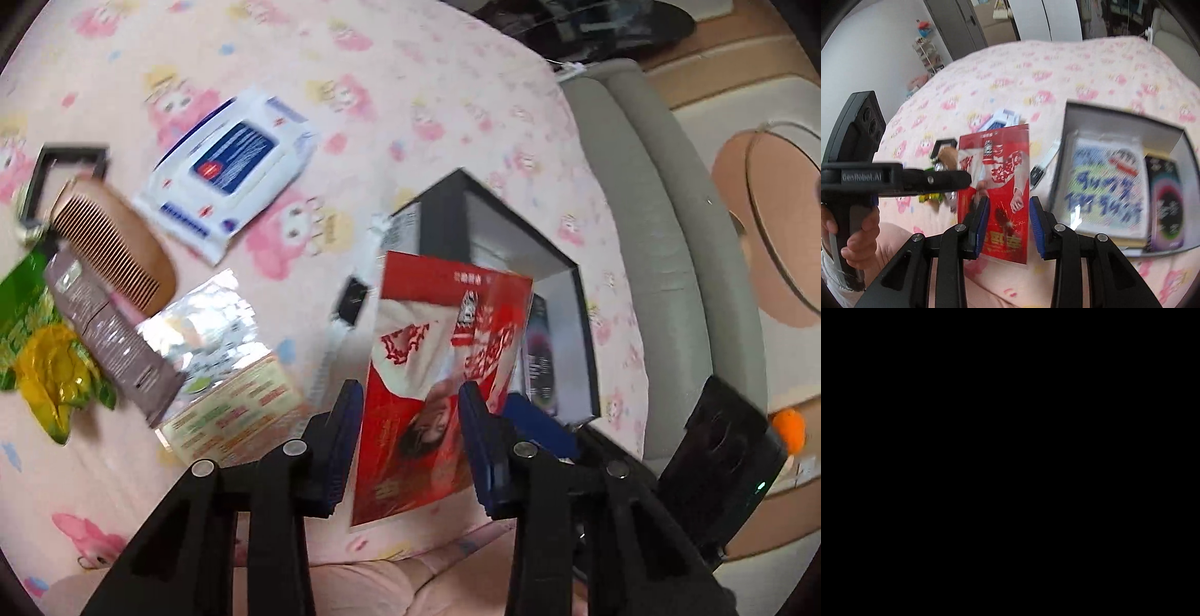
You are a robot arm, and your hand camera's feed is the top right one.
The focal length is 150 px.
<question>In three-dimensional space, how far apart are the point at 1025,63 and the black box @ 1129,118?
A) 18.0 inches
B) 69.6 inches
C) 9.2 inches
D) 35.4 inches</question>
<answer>A) 18.0 inches</answer>
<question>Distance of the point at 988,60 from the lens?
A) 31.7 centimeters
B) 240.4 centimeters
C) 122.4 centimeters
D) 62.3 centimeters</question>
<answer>D) 62.3 centimeters</answer>
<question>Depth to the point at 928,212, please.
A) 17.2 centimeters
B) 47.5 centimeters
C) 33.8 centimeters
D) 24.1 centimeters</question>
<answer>D) 24.1 centimeters</answer>
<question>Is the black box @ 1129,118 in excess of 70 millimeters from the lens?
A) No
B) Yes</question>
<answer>B) Yes</answer>
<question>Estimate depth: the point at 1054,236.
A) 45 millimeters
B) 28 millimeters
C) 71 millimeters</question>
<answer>C) 71 millimeters</answer>
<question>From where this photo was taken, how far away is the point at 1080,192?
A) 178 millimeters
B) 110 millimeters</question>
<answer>A) 178 millimeters</answer>
